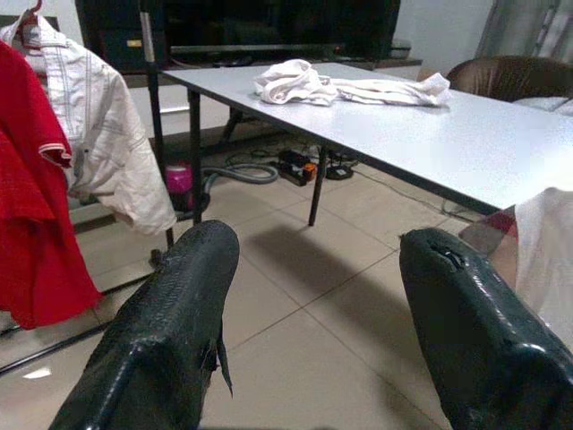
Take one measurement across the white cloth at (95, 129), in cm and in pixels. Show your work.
Real size ~ 42.9 cm
Edges: (61, 33), (129, 225)
Size in pixels = sqrt((129 - 61)**2 + (225 - 33)**2) = 204 px
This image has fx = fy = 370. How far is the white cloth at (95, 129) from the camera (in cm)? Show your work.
Distance from the camera = focal length * real size / size in pixels = 370 * 42.9 / 204 = 77.8 cm
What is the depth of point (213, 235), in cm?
9.2
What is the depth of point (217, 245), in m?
0.09
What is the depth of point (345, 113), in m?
0.74
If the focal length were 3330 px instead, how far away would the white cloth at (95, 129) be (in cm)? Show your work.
Distance from the camera = focal length * real size / size in pixels = 3330 * 42.9 / 204 = 700.3 cm
